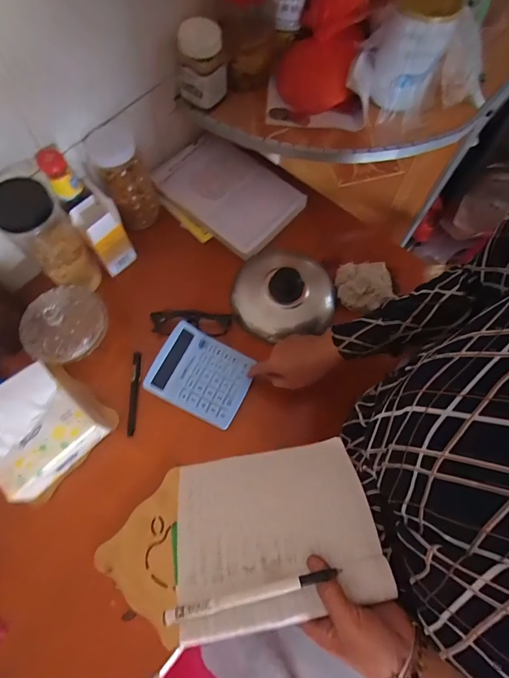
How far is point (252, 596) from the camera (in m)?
0.332
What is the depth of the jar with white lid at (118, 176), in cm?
64.6
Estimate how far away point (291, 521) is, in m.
0.383
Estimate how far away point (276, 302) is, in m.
0.616
